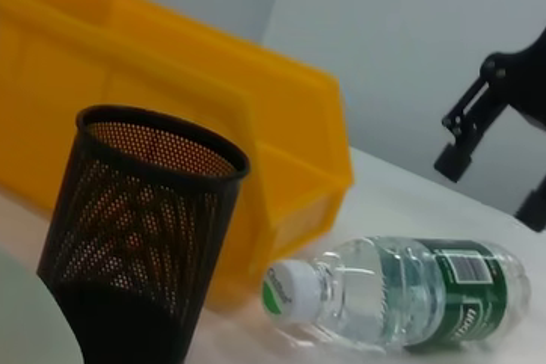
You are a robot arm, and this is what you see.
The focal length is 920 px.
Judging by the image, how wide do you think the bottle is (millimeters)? 61
